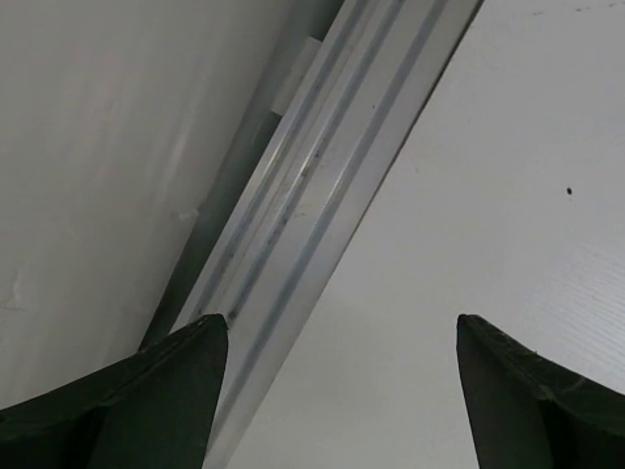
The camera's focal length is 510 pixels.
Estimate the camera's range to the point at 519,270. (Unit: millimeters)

about 329 mm

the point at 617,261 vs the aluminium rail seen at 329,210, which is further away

the aluminium rail seen at 329,210

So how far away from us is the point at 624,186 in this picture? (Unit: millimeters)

about 319 mm

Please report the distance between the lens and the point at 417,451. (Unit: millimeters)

about 329 mm

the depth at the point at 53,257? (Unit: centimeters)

about 31.9 cm

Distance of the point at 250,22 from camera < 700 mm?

yes

